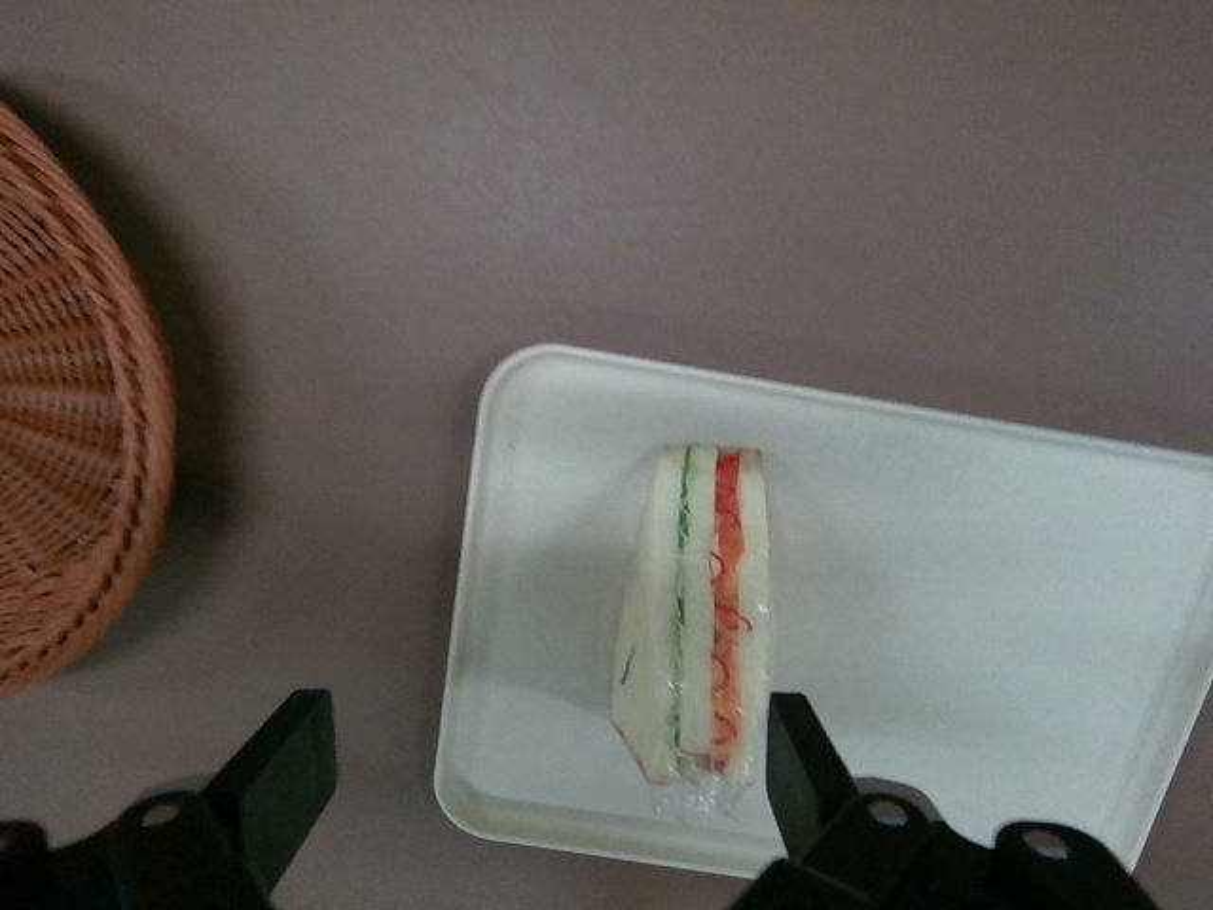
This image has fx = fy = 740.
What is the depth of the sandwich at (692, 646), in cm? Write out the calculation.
Real span ≈ 14.7 cm
Edge pixels: (683, 781), (707, 447)
Span in pixels = √((707 - 683)² + (781 - 447)²) = 335 px
Depth = focal length · real span / span in pixels = 740 · 14.7 / 335 = 32.5 cm
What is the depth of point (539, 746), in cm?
39.0
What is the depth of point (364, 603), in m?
0.374
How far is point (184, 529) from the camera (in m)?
0.363
